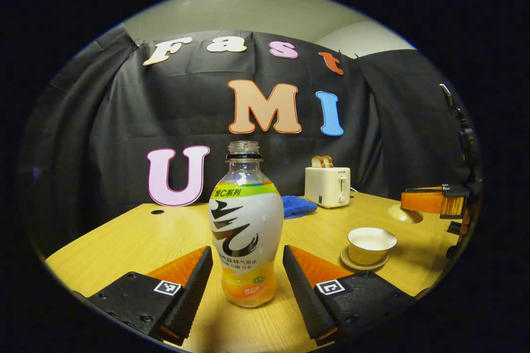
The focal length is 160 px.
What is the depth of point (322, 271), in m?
0.083
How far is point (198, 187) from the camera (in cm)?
62.0
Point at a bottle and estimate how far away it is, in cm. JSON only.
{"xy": [245, 212], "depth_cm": 10.2}
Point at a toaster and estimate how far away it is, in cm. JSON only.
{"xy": [328, 180], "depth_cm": 48.3}
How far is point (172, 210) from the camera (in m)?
0.552
